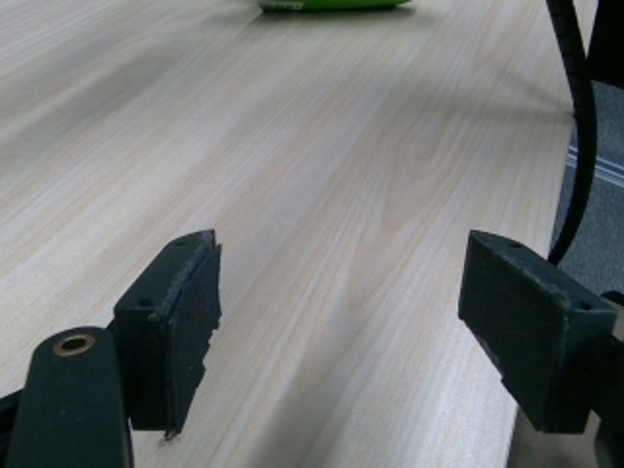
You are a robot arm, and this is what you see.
Prompt: I need to know: is the spot at (562, 129) nearer the camera than the spot at (379, 219) is? (yes/no)
Response: no

Prompt: What distance separates the spot at (346, 195) from the camera?
Response: 7.9 inches, roughly.

Prompt: How much farther off is the spot at (254, 131) than the spot at (45, 256)?
Response: 2.2 inches.

Prompt: Estimate the camera's range to the spot at (219, 137).
Response: It's 8.5 inches away.

